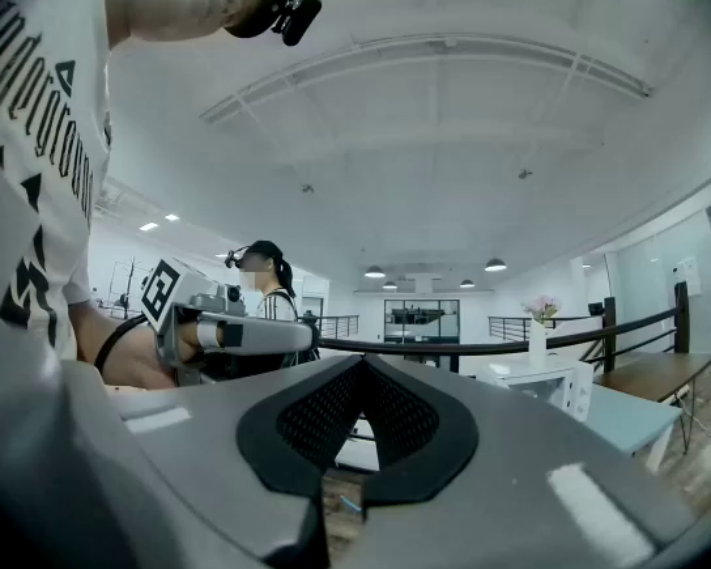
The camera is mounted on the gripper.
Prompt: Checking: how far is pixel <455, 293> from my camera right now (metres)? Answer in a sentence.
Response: Pixel <455, 293> sits 6.91 m from the camera.

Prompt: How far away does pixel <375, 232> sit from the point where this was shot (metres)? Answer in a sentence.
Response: From the lens, pixel <375, 232> is about 5.17 m away.

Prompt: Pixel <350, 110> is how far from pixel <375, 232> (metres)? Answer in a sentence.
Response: The vector from pixel <375, 232> to pixel <350, 110> has a length of 3.39 m.

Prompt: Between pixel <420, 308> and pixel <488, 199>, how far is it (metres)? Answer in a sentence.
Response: As the crow flies, pixel <488, 199> to pixel <420, 308> is 4.47 m.

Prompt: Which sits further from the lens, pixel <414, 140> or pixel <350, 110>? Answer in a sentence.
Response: Checking pixel <350, 110> against pixel <414, 140>, the farther from the camera turns out to be pixel <414, 140>.

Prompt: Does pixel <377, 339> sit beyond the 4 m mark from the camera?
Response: yes

